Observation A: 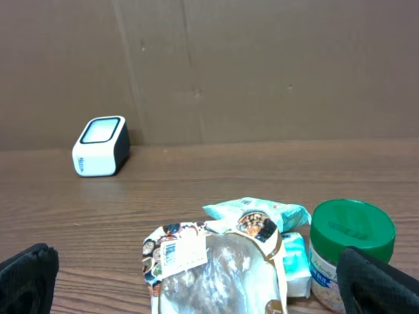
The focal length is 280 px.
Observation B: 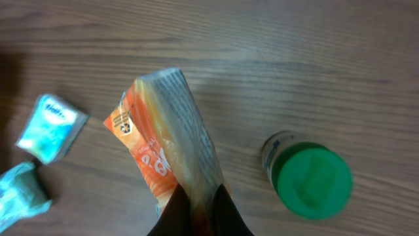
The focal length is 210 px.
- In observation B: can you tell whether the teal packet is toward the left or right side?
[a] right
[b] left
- [b] left
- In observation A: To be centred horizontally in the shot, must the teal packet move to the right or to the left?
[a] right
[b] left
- [b] left
